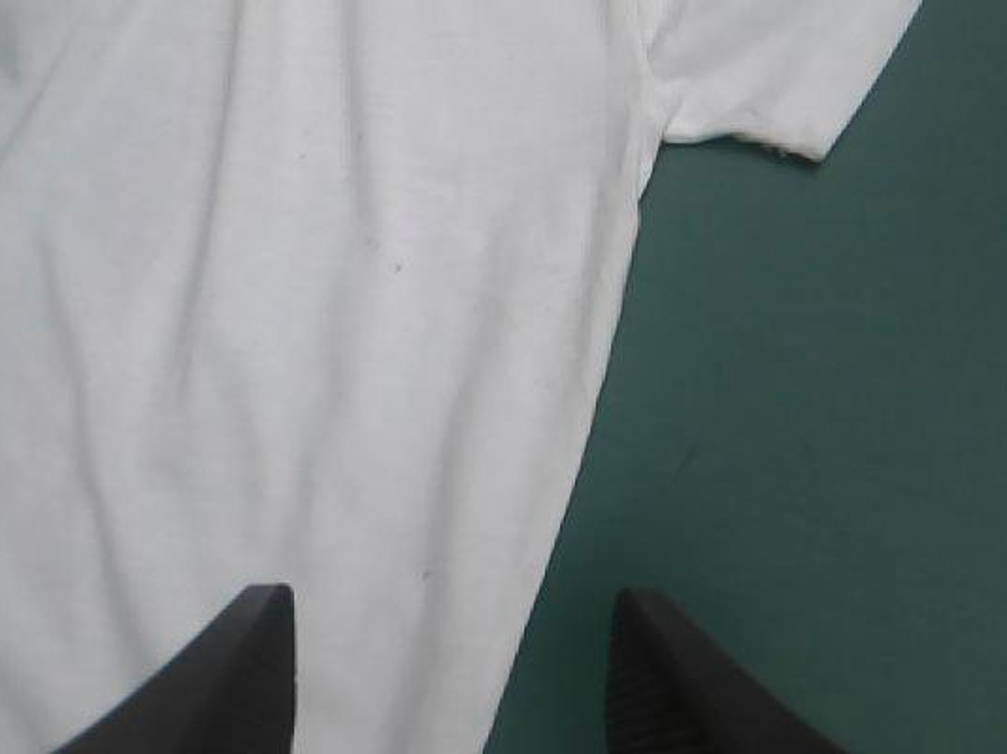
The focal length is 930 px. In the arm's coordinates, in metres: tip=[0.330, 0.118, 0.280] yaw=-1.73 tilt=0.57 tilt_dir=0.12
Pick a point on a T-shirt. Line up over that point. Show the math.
T-shirt: pixel (219, 340)
Spot straight below the gripper: (541, 609)
Gap right in the picture ≈ -0.116 m
Gap up in the picture ≈ 0.094 m
Picture right, in the arm's axes = (cos(yaw), sin(yaw)) = (cos(-1.73), sin(-1.73)) = (-0.159, -0.987)
Picture up, in the arm's axes = (-sin(yaw), cos(yaw)) = (0.987, -0.159)
Move = gap right * picture right + gap up * picture up = -0.116 * (-0.159, -0.987) + 0.094 * (0.987, -0.159) = (0.111, 0.100) m
Goal = tip + move = (0.330, 0.118) + (0.111, 0.100) = (0.441, 0.218) m
Distance to move = sqrt(0.111^2 + 0.100^2) = 0.149 m
Lined up before the move (within 0.02 m)? 0.149 >= 0.02, so no
